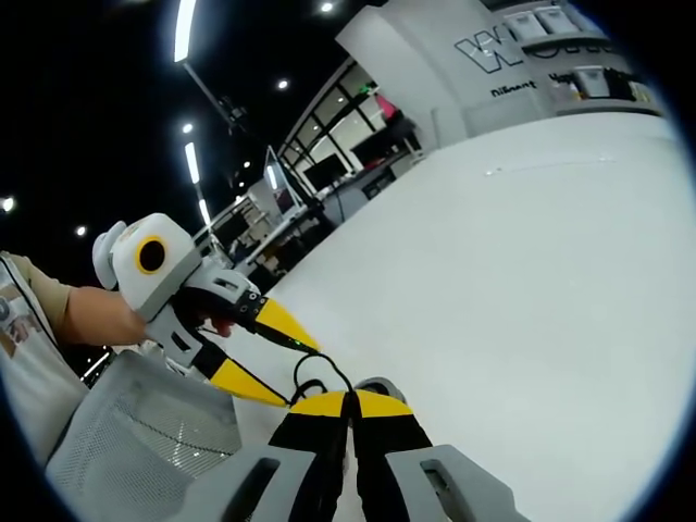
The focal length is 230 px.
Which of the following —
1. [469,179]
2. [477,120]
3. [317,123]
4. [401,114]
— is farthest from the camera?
[317,123]

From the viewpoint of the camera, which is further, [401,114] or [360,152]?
[360,152]

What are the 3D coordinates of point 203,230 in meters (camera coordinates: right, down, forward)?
(-3.052, -0.960, 4.034)

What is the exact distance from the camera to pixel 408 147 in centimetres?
212.0

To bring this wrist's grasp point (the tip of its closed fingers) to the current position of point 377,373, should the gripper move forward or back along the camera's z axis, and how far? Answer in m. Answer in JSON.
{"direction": "forward", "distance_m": 0.052}

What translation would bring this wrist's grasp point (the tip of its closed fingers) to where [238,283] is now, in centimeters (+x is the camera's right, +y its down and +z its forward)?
(-8.8, -5.6, 3.3)

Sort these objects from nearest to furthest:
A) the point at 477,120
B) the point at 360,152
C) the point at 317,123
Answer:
the point at 477,120, the point at 360,152, the point at 317,123

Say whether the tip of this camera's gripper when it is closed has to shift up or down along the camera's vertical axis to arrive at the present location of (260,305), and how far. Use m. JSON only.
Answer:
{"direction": "up", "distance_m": 0.042}

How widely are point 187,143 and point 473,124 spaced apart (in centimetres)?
280.5

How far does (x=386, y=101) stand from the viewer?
1834 mm

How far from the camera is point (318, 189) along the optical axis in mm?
2451

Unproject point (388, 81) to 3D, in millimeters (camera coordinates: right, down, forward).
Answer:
(380, -1943, 1659)

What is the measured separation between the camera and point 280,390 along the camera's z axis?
22.7cm

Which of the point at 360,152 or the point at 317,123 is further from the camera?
the point at 317,123

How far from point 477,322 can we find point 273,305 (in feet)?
0.50

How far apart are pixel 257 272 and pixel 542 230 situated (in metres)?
3.56

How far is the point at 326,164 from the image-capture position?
8.095 ft

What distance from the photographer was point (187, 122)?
1.73 meters

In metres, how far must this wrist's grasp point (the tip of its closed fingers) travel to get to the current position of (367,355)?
0.08

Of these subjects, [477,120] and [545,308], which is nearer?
[545,308]

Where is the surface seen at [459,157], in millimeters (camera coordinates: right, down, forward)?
(356, -390, 621)

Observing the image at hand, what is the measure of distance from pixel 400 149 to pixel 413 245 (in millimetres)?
2365

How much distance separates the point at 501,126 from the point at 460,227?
93.4 centimetres

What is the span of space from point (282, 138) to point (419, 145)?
9.362ft

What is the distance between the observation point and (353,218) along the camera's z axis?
0.69 metres

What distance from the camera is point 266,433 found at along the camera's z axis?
180mm

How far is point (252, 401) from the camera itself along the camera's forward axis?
23.7cm
